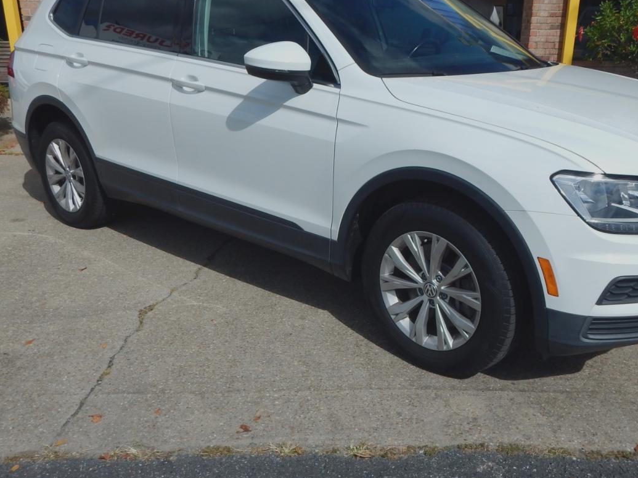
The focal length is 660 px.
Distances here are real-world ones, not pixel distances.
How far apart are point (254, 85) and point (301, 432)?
5.86 ft

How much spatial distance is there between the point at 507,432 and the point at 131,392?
1.69m

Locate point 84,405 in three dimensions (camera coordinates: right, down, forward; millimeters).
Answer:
(-1037, 738, 3028)

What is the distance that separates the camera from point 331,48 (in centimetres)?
325

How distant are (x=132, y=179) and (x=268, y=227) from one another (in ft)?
4.12

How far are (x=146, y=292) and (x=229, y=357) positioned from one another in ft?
3.39

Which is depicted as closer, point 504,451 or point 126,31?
point 504,451

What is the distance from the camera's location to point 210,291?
13.6 feet

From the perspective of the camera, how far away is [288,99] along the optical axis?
3.35 meters

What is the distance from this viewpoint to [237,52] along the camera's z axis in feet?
12.1

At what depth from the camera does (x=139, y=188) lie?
14.4ft

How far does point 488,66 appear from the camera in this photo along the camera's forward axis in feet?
11.6

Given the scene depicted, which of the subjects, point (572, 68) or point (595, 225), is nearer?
point (595, 225)

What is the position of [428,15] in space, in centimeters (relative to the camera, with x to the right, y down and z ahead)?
(63, -129, 376)

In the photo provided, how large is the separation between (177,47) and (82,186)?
154cm

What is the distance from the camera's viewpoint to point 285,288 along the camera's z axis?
417cm

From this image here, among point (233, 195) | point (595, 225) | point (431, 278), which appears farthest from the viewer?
point (233, 195)

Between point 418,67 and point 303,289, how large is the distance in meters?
1.57

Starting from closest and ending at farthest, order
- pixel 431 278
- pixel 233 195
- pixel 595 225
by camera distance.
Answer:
1. pixel 595 225
2. pixel 431 278
3. pixel 233 195

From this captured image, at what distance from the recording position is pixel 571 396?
297 cm

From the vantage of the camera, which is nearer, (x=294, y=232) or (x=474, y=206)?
(x=474, y=206)

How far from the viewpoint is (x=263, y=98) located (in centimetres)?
345

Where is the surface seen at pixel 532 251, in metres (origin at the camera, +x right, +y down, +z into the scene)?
(0.85, 0.05, 2.59)
